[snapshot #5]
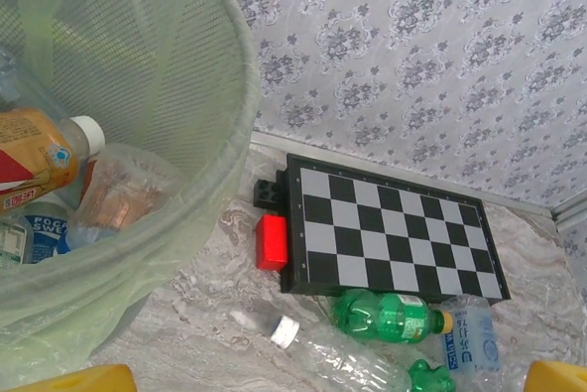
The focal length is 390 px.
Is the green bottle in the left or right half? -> right
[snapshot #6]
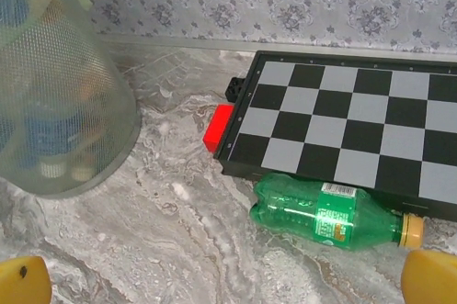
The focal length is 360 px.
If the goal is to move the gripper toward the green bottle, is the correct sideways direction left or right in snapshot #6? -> right
